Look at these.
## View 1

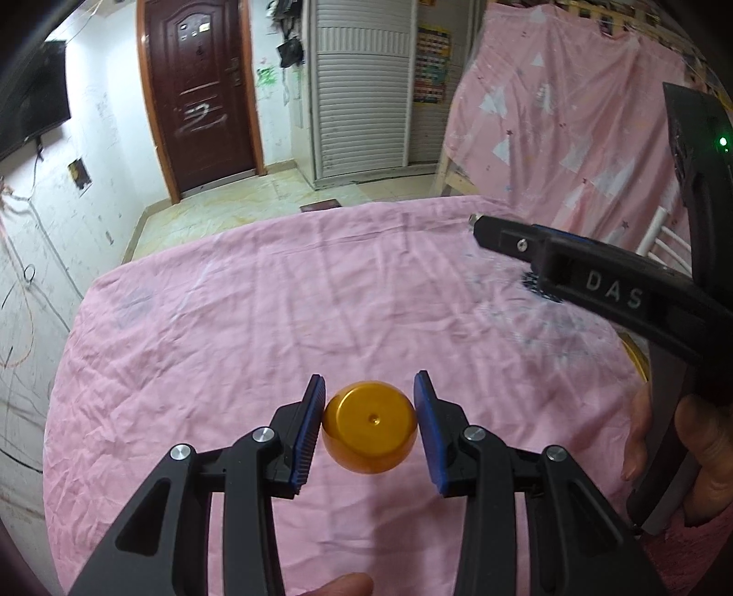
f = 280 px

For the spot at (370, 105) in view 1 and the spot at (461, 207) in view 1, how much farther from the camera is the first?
1.26m.
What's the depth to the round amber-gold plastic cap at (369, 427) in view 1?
0.10m.
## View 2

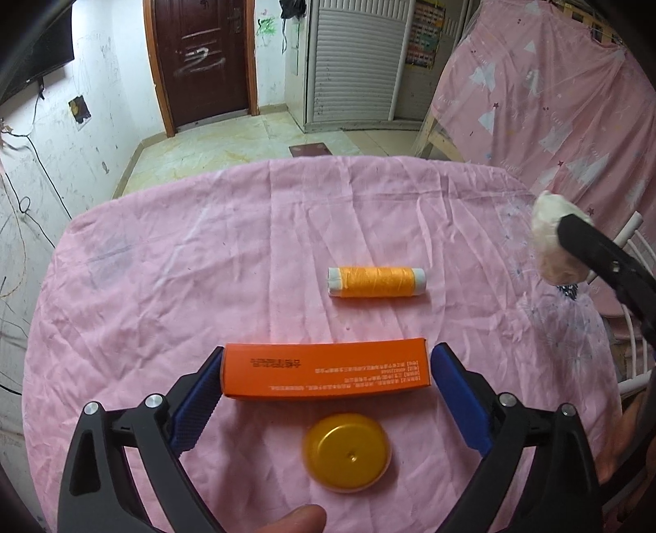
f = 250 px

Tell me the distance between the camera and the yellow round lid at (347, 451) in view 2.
0.08m.
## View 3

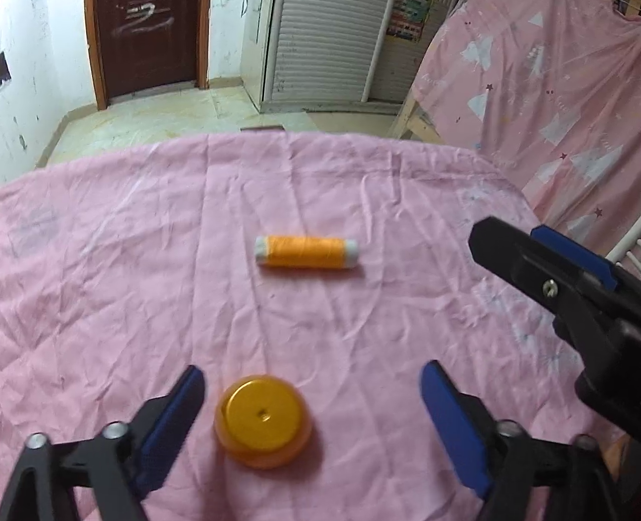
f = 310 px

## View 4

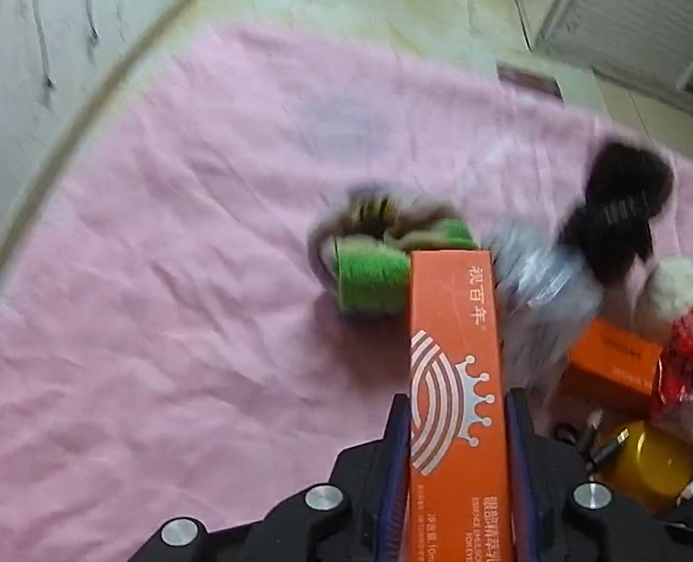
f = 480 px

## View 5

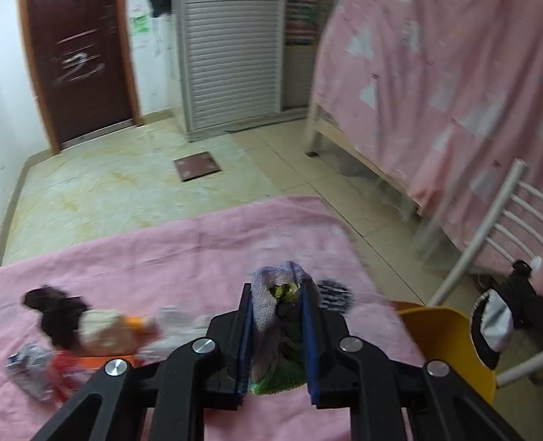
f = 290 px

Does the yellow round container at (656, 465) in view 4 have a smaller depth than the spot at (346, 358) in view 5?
No.
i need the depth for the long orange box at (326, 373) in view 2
0.10m.
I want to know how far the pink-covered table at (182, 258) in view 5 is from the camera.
0.32m.
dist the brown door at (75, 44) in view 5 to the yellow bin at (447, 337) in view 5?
2.75m.
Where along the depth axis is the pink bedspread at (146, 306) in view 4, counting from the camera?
0.17m.
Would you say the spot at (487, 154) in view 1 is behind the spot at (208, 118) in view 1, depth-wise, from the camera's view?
No.
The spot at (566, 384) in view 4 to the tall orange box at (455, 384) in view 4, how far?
0.08m.
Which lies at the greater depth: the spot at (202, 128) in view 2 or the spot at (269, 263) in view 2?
The spot at (202, 128) in view 2.
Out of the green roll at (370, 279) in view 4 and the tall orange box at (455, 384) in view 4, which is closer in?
The tall orange box.
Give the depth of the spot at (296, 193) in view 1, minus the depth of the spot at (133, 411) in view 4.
1.74m.
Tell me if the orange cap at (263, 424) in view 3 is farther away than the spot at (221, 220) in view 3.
No.
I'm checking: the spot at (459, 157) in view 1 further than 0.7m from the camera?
Yes.
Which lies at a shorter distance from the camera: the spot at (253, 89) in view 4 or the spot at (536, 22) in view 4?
The spot at (253, 89) in view 4.
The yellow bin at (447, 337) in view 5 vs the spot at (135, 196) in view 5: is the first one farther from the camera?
No.
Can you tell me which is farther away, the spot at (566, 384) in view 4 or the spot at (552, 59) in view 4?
The spot at (552, 59) in view 4.
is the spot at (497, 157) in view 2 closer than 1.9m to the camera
Yes.
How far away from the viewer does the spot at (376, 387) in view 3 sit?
0.14m.
